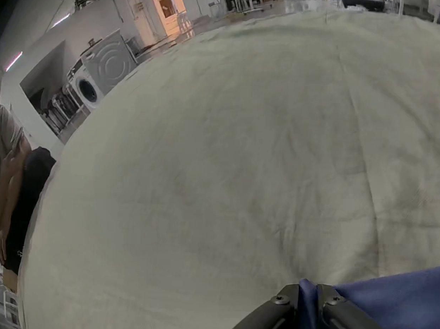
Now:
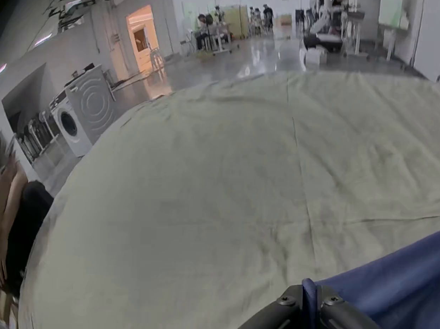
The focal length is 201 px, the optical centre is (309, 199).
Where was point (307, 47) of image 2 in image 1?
[346, 5]
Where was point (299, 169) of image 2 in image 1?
[349, 102]
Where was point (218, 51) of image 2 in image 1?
[249, 10]
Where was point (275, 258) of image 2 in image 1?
hidden
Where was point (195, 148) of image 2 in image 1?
[189, 84]
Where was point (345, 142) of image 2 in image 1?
[421, 75]
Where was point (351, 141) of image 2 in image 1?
[430, 76]
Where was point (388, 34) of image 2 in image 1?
out of view
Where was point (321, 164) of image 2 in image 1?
[389, 99]
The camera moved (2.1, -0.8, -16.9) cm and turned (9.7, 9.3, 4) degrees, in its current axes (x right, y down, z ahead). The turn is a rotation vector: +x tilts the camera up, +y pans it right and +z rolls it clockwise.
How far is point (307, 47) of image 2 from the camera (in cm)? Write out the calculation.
Same point in image 1: (346, 5)
Lens distortion: too large to triangulate
Depth ~ 295.8 cm
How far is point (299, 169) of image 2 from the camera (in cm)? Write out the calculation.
Same point in image 1: (349, 102)
Lens distortion: too large to triangulate
Depth ~ 35.9 cm
